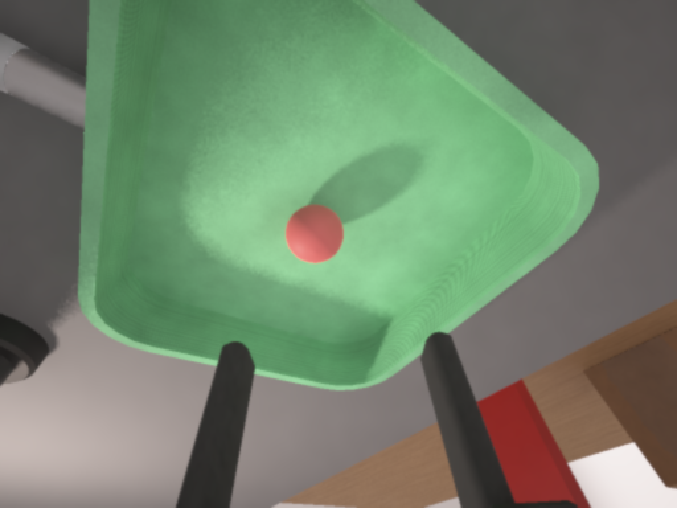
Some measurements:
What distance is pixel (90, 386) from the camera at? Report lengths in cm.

31.3 centimetres.

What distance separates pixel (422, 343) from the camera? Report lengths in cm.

21.6 centimetres.

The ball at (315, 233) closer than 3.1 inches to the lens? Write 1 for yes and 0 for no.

0

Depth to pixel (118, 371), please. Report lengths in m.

0.296 metres.

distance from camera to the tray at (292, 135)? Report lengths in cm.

15.5 centimetres.

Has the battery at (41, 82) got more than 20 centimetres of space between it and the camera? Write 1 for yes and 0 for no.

0

